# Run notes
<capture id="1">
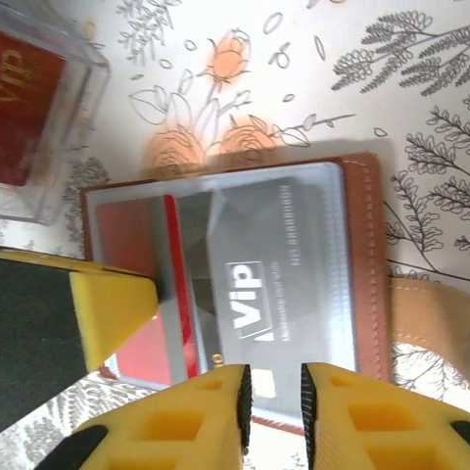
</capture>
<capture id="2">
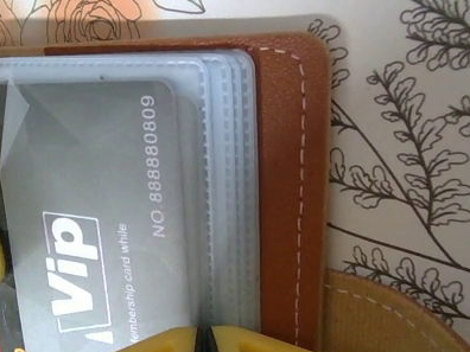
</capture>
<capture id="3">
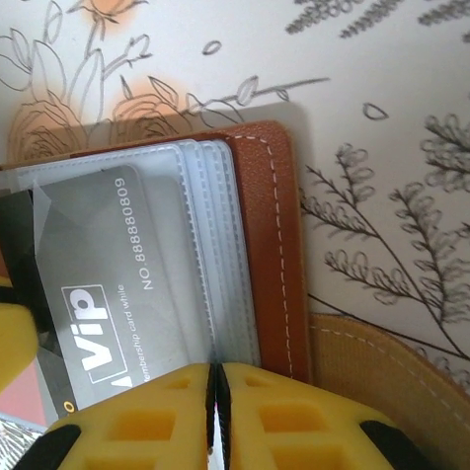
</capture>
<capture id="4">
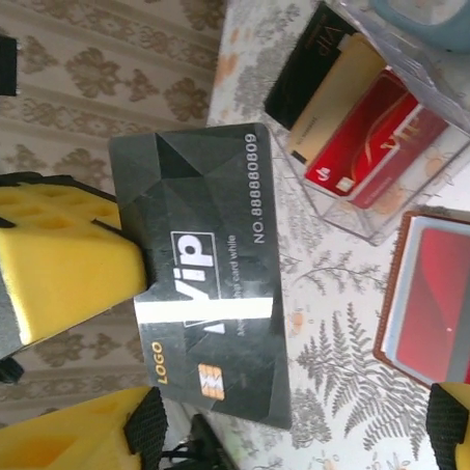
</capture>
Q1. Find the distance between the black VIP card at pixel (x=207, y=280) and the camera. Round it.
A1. ~11 cm

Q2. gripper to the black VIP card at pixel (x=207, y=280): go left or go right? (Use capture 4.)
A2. Left

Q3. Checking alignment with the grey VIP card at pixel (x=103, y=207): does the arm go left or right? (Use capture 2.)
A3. Left

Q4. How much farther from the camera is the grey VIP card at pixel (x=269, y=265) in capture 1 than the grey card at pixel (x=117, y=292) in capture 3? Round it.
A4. 4 cm

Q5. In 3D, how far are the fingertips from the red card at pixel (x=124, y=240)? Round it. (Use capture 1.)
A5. ~11 cm

